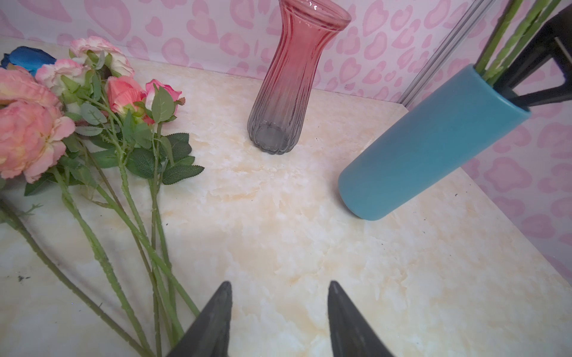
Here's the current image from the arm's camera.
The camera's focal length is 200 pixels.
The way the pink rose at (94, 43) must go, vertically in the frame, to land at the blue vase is down.
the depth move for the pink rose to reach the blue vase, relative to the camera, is closer
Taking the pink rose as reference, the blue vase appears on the right side in the photo.
